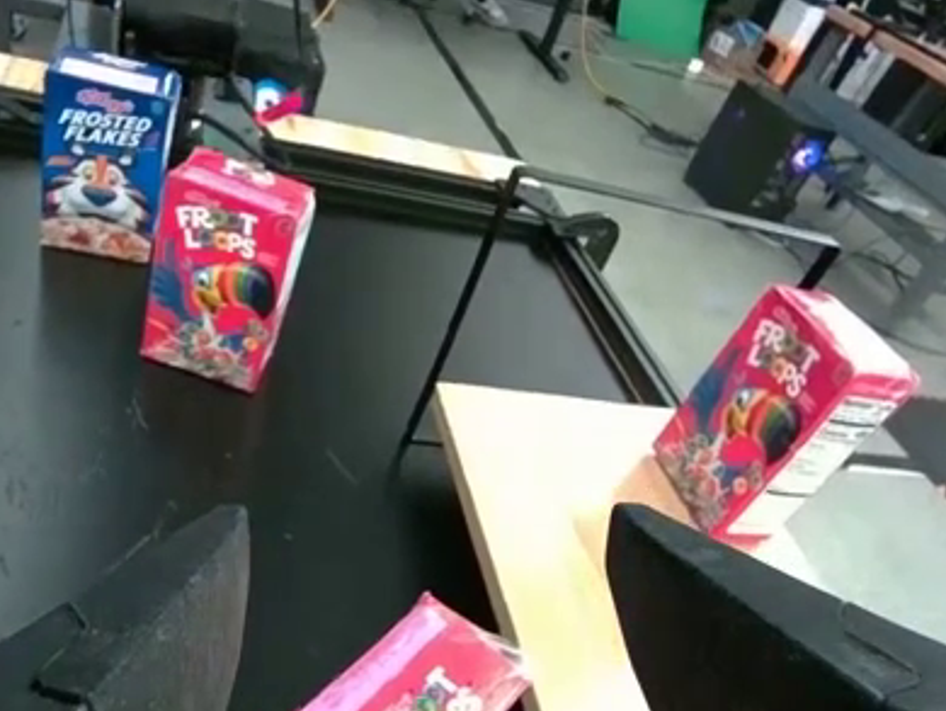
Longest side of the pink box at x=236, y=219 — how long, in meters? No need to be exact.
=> approximately 0.13 meters
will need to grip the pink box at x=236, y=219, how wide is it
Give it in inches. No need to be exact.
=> approximately 3 inches
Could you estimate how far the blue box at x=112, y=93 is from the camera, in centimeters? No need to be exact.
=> approximately 47 centimeters
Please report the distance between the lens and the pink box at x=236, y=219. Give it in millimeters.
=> approximately 414 millimeters
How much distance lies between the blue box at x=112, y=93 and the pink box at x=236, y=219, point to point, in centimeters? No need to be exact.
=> approximately 13 centimeters
